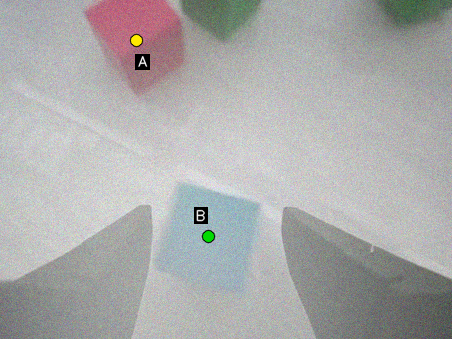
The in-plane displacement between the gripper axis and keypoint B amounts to 4 mm to the left and 1 mm down.
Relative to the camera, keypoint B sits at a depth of 103 mm.
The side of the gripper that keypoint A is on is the left.
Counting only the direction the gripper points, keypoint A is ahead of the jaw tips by 42 mm.
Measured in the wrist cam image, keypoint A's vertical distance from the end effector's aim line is 62 mm up.
